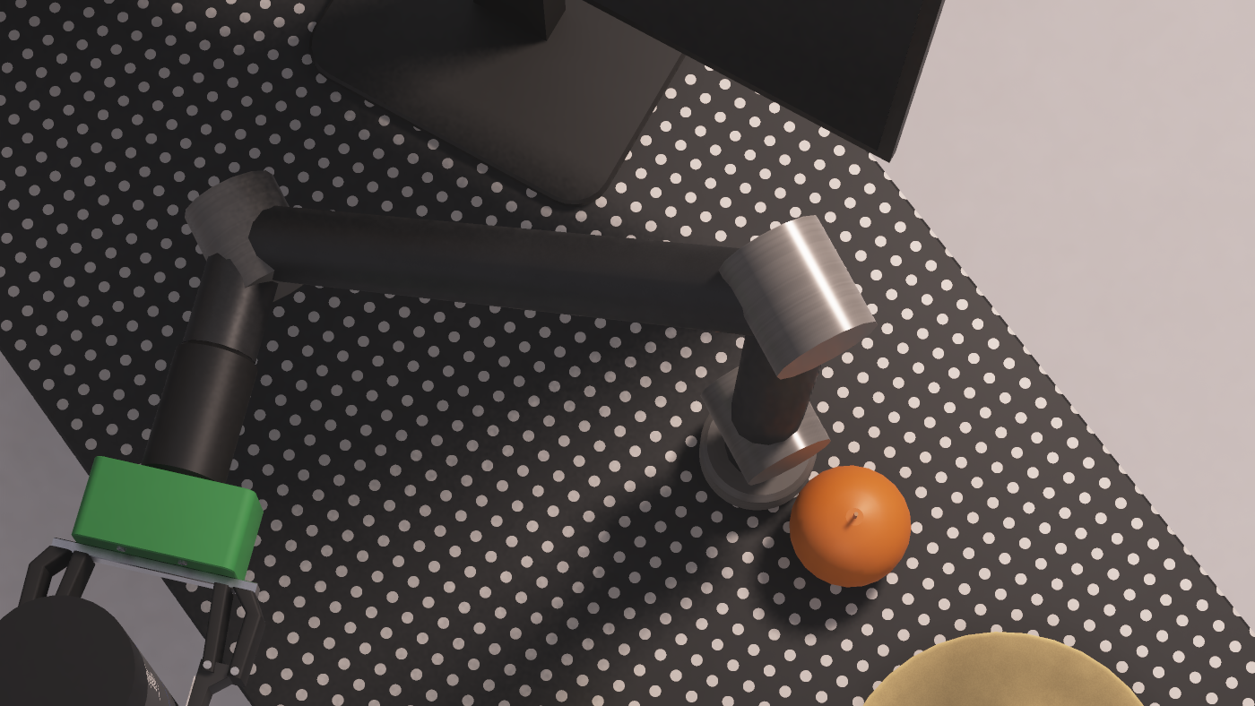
[request] Guess how far the point at (1033, 662) is from the lens.
1. 3.6 feet 2. 5.3 feet
[reply] 2.
[request] camera to the point at (698, 336) distance pls
1. 2.6 feet 2. 1.2 feet 3. 11.6 feet 4. 5.5 feet
[reply] 4.
[request] From where the camera is, is the point at (326, 27) the more distant one compared to the point at (49, 662)?
1. No 2. Yes
[reply] 2.
[request] Tell me the distance from the camera to the point at (48, 214).
1. 8.4 feet 2. 12.7 feet 3. 5.6 feet
[reply] 3.
[request] Check which of the point at (487, 53) and the point at (155, 651) is farther from the camera.
1. the point at (487, 53) 2. the point at (155, 651)
[reply] 2.
